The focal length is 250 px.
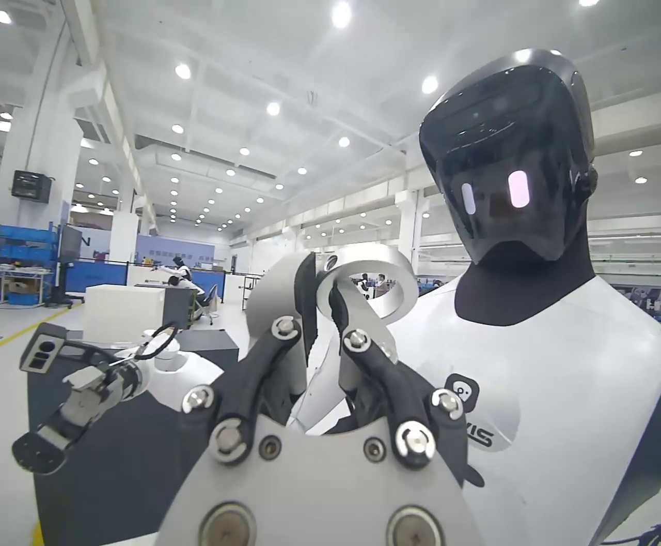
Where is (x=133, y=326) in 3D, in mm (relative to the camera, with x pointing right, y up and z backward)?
(-753, -200, -958)

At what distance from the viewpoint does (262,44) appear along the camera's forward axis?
2772 millimetres

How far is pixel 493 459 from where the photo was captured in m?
0.194

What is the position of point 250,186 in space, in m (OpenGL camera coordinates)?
(-1.895, 2.388, -6.503)

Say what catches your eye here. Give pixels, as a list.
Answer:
- large metal ring (368, 279)

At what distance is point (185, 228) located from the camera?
692.3 centimetres

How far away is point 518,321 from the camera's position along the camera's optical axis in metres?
0.240

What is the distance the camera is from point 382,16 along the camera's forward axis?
2.344 meters

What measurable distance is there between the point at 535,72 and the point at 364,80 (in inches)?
149.75

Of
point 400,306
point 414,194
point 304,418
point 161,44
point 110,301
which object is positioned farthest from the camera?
point 414,194

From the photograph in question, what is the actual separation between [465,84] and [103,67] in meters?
5.523

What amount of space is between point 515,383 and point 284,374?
8.96 inches

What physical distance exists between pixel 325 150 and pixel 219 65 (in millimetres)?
2226

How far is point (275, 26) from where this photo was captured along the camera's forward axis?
255.4 centimetres

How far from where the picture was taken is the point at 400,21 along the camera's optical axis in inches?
93.31

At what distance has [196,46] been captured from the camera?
112.99 inches

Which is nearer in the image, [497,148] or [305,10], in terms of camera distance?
[497,148]

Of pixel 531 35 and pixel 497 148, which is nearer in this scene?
pixel 497 148
